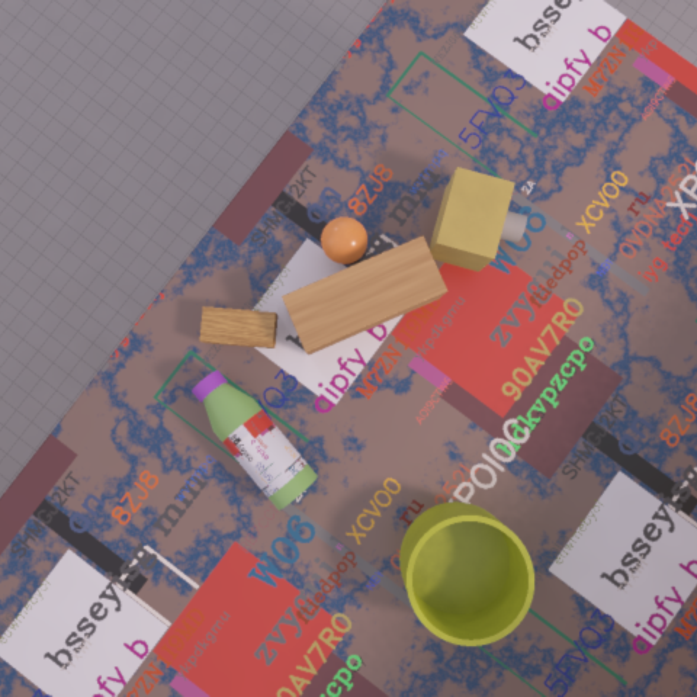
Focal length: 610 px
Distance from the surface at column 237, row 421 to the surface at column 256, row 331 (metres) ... 0.085 m
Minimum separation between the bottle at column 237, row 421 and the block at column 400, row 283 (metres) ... 0.064 m
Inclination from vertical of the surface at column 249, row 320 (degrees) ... 90 degrees
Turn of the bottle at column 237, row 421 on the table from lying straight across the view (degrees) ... 50 degrees
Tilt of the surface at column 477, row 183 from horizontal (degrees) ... 0 degrees
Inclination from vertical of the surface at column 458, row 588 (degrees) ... 90 degrees
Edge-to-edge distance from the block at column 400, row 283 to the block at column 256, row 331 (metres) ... 0.011 m
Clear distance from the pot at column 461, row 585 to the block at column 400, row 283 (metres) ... 0.176 m
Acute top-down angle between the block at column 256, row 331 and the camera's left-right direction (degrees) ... 5 degrees
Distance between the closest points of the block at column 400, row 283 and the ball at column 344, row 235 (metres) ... 0.008 m
